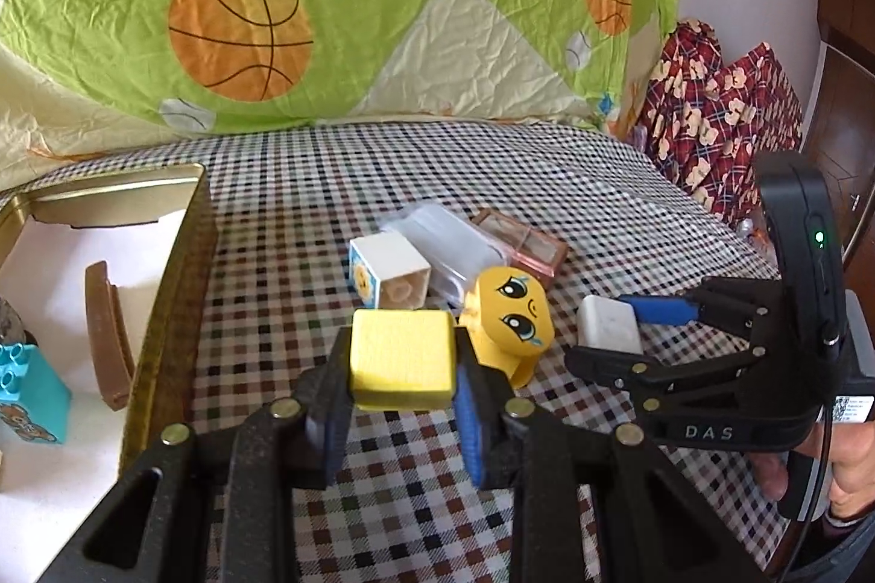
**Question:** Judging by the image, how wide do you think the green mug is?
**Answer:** No green mug in this image

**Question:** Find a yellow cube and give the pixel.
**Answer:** [401, 357]

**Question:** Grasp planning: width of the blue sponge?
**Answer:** Not in view

